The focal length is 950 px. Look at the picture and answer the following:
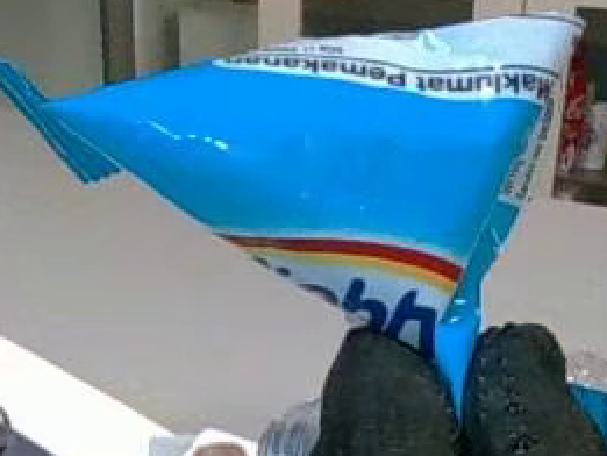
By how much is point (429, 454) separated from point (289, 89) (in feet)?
0.150

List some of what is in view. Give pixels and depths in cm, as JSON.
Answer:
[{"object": "glossy blue plastic wrapper", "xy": [336, 166], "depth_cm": 10.1}]

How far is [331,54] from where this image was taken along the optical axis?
0.107m

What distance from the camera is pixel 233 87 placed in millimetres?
103

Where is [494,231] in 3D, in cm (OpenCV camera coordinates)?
(2.1, 0.0, 10.2)

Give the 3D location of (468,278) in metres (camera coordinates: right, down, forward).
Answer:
(0.018, 0.005, 0.101)

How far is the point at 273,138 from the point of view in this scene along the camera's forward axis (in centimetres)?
10.1

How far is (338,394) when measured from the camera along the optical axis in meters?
0.092

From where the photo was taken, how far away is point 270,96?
10.3cm

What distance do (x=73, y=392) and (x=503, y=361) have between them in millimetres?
244

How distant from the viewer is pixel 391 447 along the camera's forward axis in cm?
7.4

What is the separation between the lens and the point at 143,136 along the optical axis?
0.334ft

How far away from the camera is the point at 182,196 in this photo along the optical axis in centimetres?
10.4
